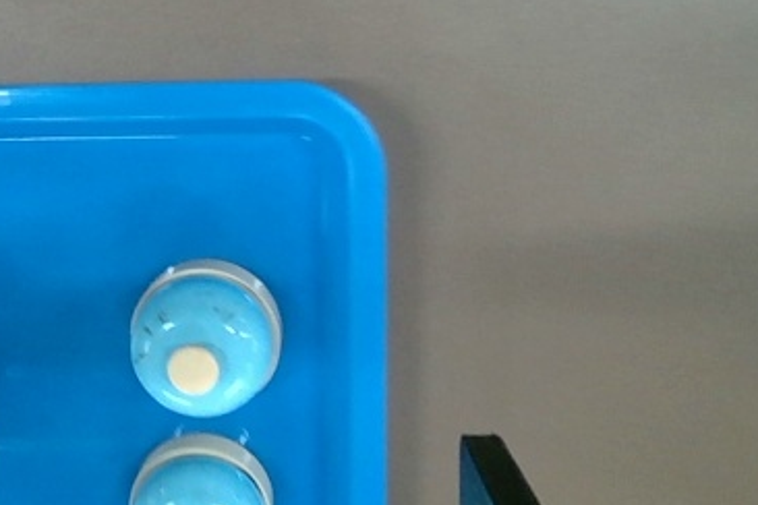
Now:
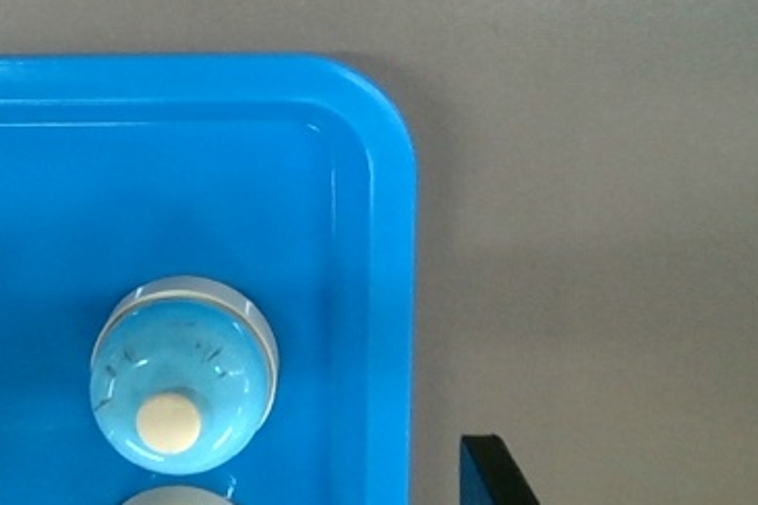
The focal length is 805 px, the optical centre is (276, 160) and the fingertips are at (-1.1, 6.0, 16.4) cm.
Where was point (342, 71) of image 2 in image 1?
[328, 93]
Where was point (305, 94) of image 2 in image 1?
[298, 111]
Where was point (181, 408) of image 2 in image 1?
[203, 359]
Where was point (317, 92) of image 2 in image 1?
[308, 110]
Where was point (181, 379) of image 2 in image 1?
[202, 336]
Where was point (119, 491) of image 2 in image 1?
[153, 438]
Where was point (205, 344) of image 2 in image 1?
[222, 309]
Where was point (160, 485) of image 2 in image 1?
[187, 432]
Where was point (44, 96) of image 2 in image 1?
[91, 114]
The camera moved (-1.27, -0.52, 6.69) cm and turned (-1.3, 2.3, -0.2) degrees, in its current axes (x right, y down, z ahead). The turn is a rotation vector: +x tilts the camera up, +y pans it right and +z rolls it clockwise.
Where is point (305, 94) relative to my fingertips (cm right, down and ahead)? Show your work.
In image 1: (298, 111)
Lens distortion: small
Without the rotation = (298, 111) rotated by (1.3, -2.3, 0.2) degrees = (266, 93)
Shift in x = 266 − 305 = -39 px
Pixels from centre = 266 − 276 = -10 px
Depth = (focal length × move right − pixels from centre × move ahead) ÷ shift = (805 × (-1.27) − (-10) × 6.69) ÷ (-39) = (-1022.35 − (-66.9)) ÷ (-39) = -955.45 ÷ (-39) = 24.5 cm
Right of the camera = (x − centre x) × depth ÷ focal length = (305 − 276) × 24.5 ÷ 805 = 0.9 cm
Down from the camera = (y − centre y) × depth ÷ focal length = (94 − 160) × 24.5 ÷ 805 = -2.0 cm
Offset = (right, down, depth) − fingertips = (0.9, -2.0, 24.5) − (-1.1, 6.0, 16.4) = (2.0, -8.0, 8.1) cm
Between the fingers? no
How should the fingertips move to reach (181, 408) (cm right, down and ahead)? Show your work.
In image 1: (203, 359)
Lens distortion: small
Without the rotation = (203, 359) rotated by (1.3, -2.3, 0.2) degrees = (170, 340)
Shift in y = 340 − 408 = -68 px
Pixels from centre = 340 − 160 = 180 px
Depth = (focal length × move down − pixels from centre × move ahead) ÷ shift = (805 × (-0.52) − 180 × 6.69) ÷ (-68) = (-418.6 − 1204.2) ÷ (-68) = -1622.8 ÷ (-68) = 23.9 cm
Right of the camera = (x − centre x) × depth ÷ focal length = (181 − 276) × 23.9 ÷ 805 = -2.8 cm
Down from the camera = (y − centre y) × depth ÷ focal length = (408 − 160) × 23.9 ÷ 805 = 7.4 cm
Offset = (right, down, depth) − fingertips = (-2.8, 7.4, 23.9) − (-1.1, 6.0, 16.4) = (-1.7, 1.4, 7.5) cm
Between the fingers? no
